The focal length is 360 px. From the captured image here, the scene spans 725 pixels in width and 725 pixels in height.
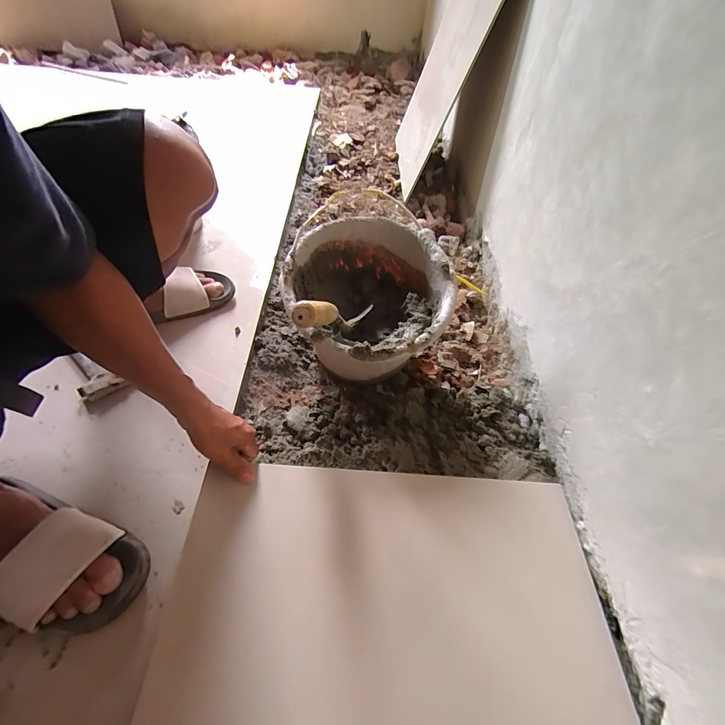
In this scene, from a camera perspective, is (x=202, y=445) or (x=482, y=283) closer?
(x=202, y=445)

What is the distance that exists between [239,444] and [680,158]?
587mm

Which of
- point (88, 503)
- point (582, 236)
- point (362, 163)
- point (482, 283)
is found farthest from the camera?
point (362, 163)

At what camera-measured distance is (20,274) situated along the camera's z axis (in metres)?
0.267

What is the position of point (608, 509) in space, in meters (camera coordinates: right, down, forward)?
(0.305, 0.183, 0.445)

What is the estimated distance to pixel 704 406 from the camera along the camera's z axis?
1.091 ft

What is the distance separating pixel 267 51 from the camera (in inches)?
72.56

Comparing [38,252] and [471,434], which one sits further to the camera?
[471,434]

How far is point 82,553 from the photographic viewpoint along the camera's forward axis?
40.6cm

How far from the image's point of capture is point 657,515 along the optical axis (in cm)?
37.4

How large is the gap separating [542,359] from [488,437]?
16.1 centimetres

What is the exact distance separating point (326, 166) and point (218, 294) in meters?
0.737

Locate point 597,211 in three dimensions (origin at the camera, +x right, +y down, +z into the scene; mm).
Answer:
(319, -205, 490)

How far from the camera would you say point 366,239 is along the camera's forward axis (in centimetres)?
66.2

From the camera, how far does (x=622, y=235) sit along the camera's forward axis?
0.438 metres

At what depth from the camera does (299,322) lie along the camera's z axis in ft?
1.428

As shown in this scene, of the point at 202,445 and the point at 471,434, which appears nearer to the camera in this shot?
the point at 202,445

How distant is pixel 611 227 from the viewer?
0.459m

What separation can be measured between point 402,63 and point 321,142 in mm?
895

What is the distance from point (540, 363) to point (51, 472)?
30.12 inches

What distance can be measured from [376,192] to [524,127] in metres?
0.493

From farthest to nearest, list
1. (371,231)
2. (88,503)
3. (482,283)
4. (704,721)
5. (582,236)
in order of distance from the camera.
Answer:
1. (482,283)
2. (371,231)
3. (582,236)
4. (88,503)
5. (704,721)

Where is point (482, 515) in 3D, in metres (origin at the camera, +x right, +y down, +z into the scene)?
(0.167, 0.213, 0.498)
